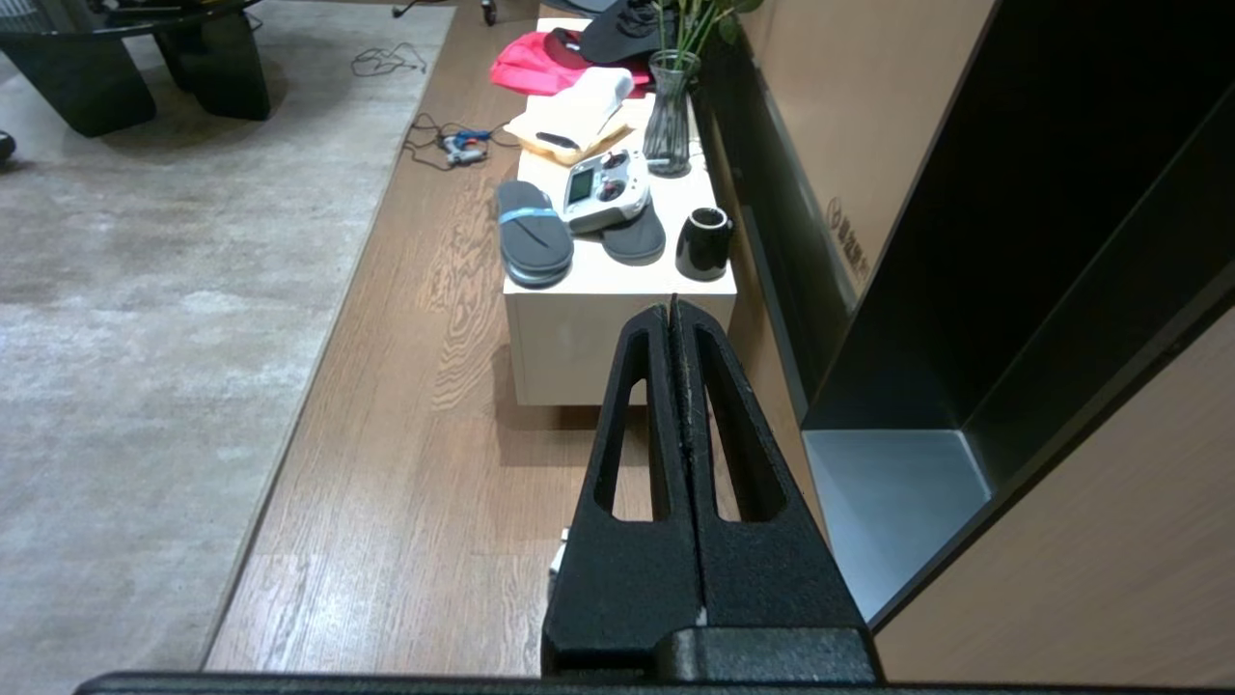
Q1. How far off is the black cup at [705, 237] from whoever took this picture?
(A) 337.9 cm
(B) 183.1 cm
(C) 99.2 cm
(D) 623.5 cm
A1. C

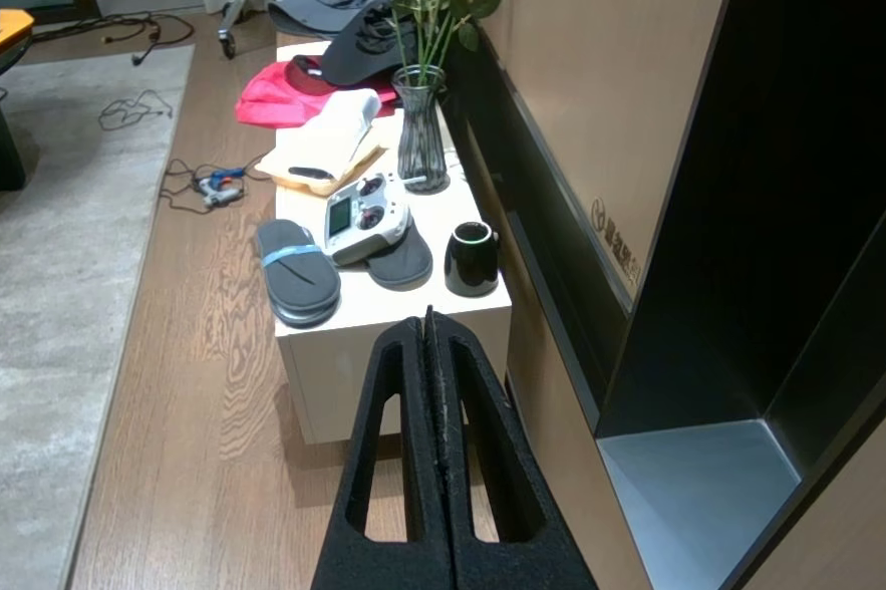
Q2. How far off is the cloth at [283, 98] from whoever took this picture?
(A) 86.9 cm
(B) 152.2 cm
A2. B

